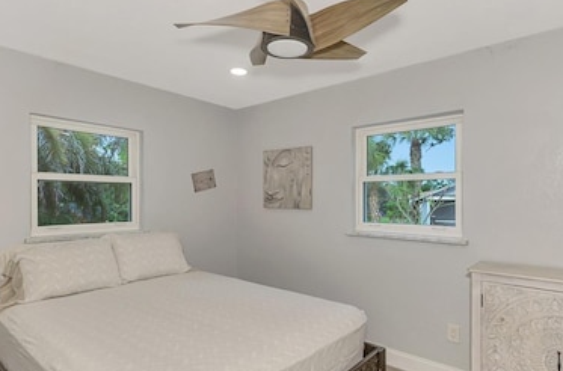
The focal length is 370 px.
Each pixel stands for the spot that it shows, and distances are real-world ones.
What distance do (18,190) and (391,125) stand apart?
9.42 ft

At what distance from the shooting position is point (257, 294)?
2.51 meters

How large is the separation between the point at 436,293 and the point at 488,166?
3.20ft

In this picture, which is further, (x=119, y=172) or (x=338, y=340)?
(x=119, y=172)

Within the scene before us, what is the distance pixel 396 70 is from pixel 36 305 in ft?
9.85

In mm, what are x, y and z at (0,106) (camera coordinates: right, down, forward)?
(-1937, -542, 2475)

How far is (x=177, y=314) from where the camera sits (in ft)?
6.84

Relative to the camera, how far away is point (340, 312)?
217cm

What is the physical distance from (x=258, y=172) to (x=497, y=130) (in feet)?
7.20

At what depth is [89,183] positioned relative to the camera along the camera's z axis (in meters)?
3.04

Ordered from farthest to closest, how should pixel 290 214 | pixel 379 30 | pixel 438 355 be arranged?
1. pixel 290 214
2. pixel 438 355
3. pixel 379 30

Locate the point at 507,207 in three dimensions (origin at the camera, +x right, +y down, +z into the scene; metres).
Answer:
(1.48, 0.15, 2.54)

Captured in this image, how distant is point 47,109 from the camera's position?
271 cm

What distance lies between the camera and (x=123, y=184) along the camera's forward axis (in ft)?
10.7

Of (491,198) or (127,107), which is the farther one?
(127,107)

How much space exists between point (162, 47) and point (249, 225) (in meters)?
2.11

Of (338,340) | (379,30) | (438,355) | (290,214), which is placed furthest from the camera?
(290,214)

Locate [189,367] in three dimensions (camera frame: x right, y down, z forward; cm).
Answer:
(-38, 73, 147)

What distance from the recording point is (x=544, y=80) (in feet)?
7.96

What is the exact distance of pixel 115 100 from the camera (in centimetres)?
312

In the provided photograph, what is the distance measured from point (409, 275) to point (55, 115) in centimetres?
298

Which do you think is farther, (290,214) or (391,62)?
(290,214)

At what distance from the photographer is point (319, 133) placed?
3488 mm
